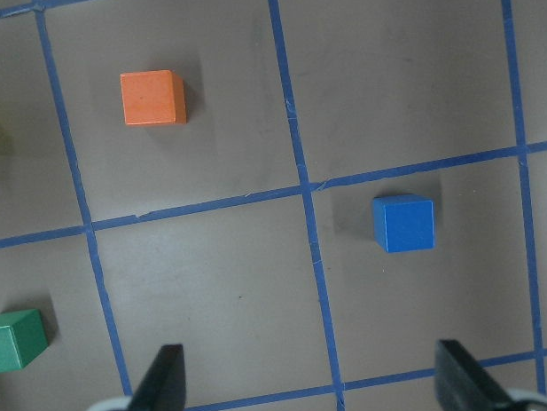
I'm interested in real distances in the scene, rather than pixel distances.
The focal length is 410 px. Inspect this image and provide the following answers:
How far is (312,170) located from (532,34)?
0.27 m

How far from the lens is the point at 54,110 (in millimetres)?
441

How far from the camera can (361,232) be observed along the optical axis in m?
0.45

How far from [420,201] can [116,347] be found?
1.236ft

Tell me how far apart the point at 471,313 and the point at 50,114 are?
0.52m

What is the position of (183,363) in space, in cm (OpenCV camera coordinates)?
(-3.2, 5.6, 14.6)

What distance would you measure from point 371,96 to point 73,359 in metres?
0.45

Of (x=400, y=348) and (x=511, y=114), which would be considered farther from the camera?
(x=400, y=348)

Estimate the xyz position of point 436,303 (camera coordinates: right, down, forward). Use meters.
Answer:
(0.186, 0.111, 0.465)

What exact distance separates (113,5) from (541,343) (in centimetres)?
60.4

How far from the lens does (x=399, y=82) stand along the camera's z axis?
429 millimetres

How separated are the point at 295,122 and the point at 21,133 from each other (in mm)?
297

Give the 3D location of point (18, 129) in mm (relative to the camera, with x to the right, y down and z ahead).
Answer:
(-276, -83, 445)

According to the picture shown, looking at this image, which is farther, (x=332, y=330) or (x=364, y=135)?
(x=332, y=330)

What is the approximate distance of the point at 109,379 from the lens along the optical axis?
1.599 feet

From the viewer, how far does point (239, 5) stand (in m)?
0.42

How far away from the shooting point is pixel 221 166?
17.59 inches

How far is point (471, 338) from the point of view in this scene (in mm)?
471

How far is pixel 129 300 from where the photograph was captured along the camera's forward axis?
18.60 inches

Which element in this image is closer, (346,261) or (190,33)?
(190,33)

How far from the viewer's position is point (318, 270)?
1.517 ft
